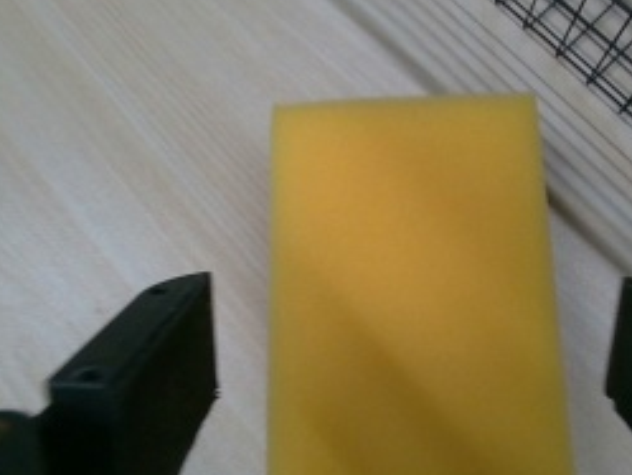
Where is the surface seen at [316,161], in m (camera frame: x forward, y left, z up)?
(0.141, 0.000, 0.019)

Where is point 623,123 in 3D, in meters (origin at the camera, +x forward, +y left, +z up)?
(0.163, -0.094, 0.035)

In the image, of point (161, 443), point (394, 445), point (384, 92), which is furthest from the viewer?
point (384, 92)

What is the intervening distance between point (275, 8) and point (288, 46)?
1.5 cm

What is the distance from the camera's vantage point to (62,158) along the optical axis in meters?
0.19

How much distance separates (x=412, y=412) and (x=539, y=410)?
0.03 m

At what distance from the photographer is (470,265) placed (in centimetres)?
12.9

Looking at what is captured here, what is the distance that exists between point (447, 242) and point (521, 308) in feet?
0.08

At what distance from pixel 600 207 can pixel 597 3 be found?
0.07 m

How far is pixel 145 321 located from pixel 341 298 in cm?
6.0

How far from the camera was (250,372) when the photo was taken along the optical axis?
0.16 metres

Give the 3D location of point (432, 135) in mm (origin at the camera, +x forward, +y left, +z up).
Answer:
(138, -30, 25)

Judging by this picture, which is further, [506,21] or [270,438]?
[506,21]

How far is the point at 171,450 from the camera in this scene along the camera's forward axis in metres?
0.08

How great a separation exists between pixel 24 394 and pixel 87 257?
1.74 inches

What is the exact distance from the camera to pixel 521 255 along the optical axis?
5.04 inches

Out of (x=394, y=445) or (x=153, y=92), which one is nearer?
(x=394, y=445)

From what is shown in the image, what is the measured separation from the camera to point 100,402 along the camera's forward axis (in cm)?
6.4

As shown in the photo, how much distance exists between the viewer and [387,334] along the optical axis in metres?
0.13

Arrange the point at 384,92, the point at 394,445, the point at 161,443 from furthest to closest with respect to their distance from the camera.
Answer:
1. the point at 384,92
2. the point at 394,445
3. the point at 161,443

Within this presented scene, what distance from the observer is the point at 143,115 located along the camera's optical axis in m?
0.19

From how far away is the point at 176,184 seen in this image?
0.585 feet
